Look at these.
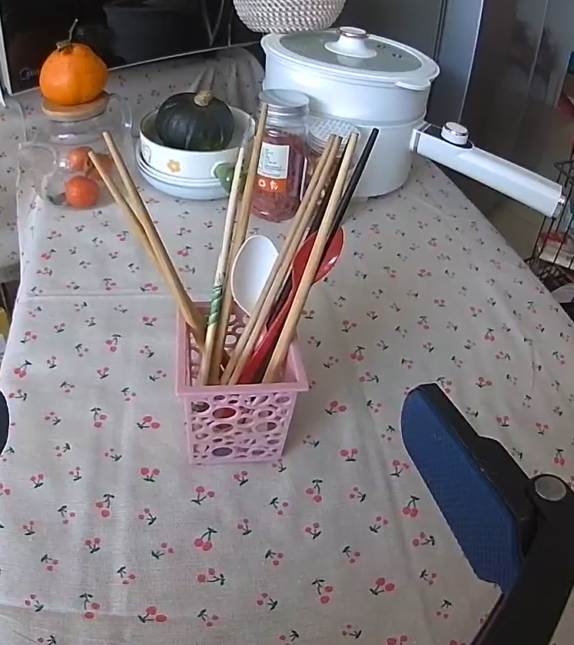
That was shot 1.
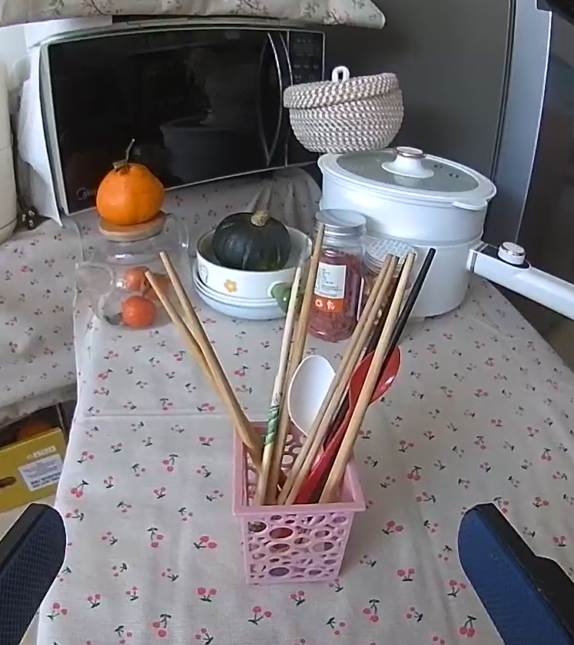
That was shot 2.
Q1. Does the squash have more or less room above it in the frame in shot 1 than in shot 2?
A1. less

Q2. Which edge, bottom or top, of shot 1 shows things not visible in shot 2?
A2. bottom

